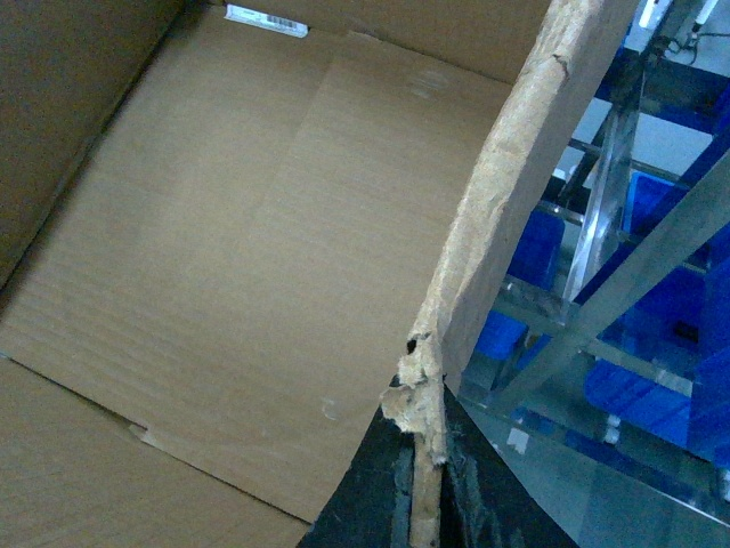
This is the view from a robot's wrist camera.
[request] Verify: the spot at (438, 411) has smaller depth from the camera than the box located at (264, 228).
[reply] yes
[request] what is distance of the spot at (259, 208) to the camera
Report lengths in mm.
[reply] 296 millimetres
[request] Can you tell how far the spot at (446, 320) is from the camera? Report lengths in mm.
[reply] 85 millimetres
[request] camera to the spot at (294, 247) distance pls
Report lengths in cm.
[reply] 29 centimetres
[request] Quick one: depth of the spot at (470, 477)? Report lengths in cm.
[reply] 7 centimetres
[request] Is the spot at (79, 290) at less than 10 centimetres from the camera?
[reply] no
